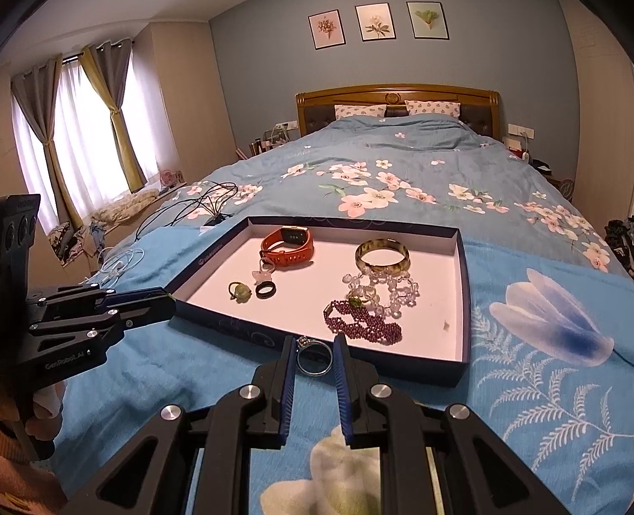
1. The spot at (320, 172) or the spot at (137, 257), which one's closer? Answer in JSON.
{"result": "spot at (137, 257)"}
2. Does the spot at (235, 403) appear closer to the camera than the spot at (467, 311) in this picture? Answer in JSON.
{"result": true}
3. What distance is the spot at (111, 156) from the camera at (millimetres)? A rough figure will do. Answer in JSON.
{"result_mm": 1765}
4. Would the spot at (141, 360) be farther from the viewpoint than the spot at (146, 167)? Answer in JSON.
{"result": false}
